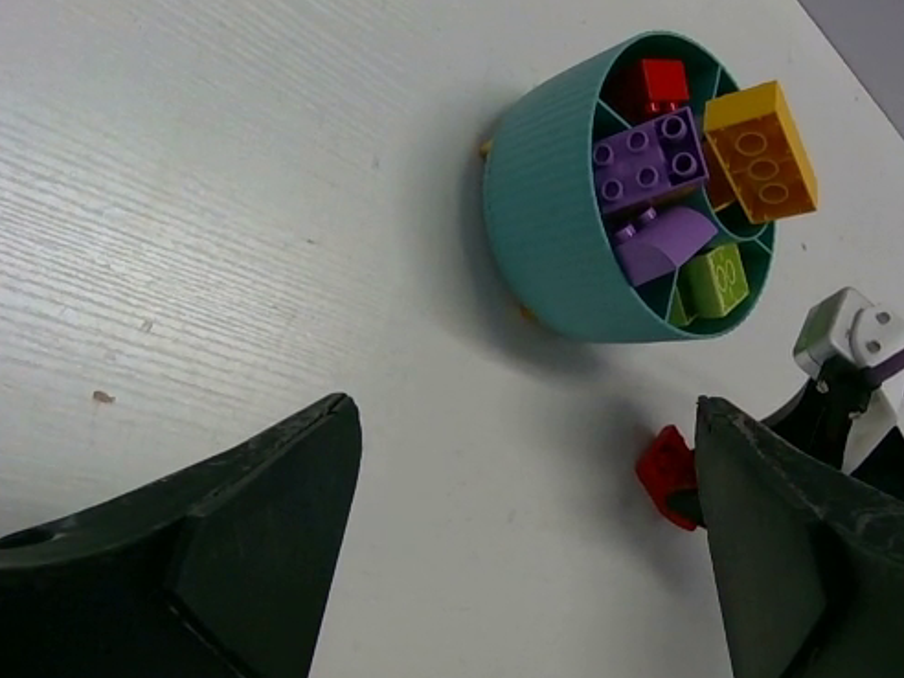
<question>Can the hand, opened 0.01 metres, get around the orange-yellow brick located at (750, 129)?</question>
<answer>No</answer>
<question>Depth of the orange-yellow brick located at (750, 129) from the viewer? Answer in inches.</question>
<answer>11.8 inches</answer>
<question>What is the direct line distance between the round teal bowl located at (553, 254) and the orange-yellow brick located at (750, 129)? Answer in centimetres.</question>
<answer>10.0 centimetres</answer>
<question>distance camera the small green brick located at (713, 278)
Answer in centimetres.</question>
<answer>34.6 centimetres</answer>
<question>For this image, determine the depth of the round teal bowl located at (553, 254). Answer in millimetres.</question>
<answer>329 millimetres</answer>
